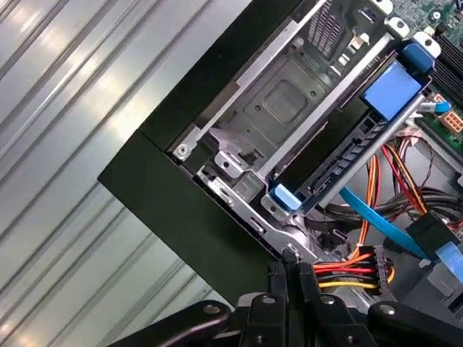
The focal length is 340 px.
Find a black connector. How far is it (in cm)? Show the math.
Location: (429, 231)
Opposite edges: (419, 245), (445, 224)
Apparent size = √((445 − 419)² + (245 − 224)²) = 33 px
True size ≈ 1.3 cm
Depth = focal length × true size ÷ apparent size = 340 × 1.3 ÷ 33 = 13.4 cm
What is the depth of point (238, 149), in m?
0.232
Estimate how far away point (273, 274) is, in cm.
13.0
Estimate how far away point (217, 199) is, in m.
0.183
